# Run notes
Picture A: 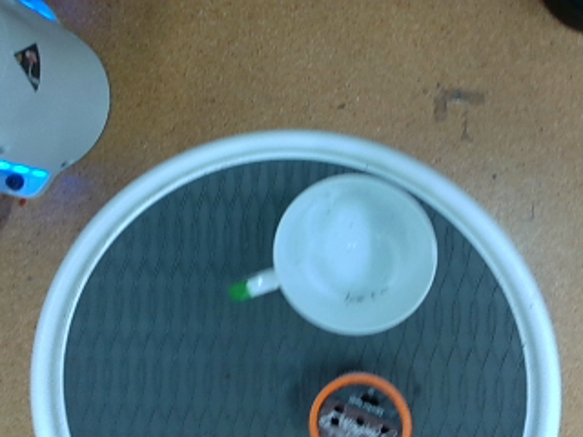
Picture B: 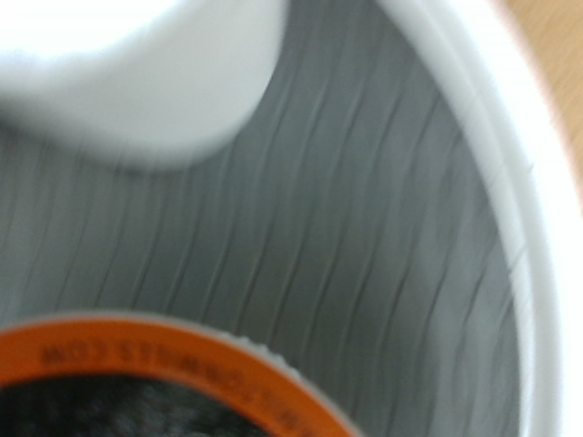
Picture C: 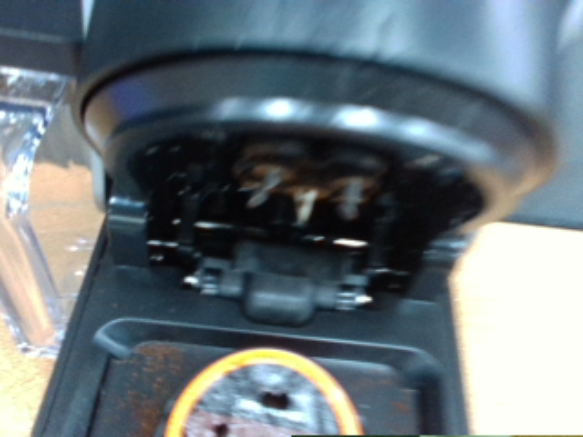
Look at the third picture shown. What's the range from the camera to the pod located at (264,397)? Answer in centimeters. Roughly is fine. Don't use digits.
fifteen centimetres
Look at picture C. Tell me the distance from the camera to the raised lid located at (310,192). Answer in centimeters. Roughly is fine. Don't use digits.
thirteen centimetres
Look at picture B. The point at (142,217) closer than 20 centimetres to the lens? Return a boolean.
true
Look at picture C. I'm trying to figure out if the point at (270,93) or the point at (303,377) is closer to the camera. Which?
the point at (270,93)
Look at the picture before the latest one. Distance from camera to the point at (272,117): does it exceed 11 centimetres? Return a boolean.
true
